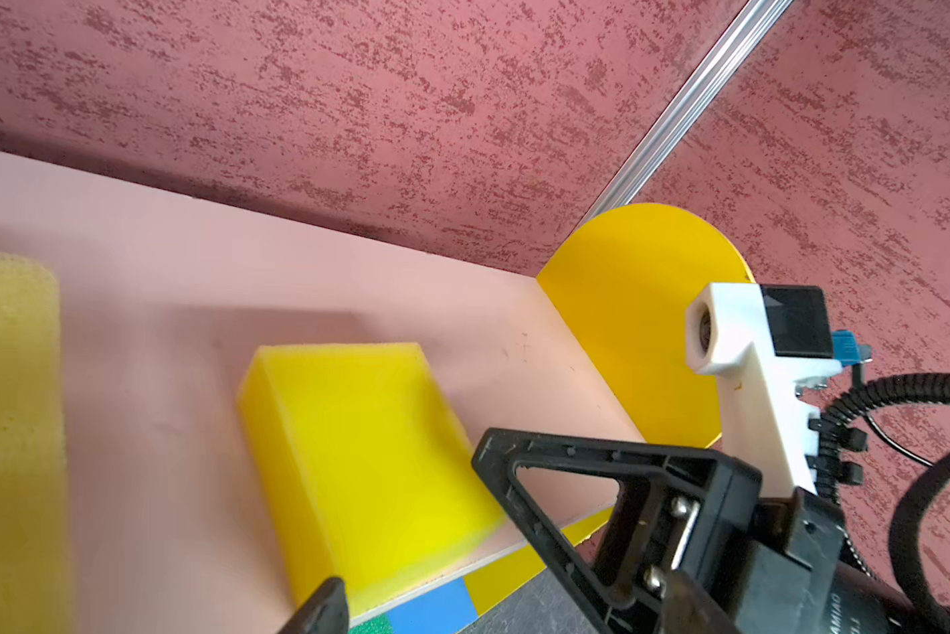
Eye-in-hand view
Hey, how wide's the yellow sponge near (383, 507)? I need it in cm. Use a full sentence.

The real width of the yellow sponge near (383, 507) is roughly 7.3cm.

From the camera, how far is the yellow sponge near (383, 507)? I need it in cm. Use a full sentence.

The yellow sponge near (383, 507) lies at roughly 14.6cm from the camera.

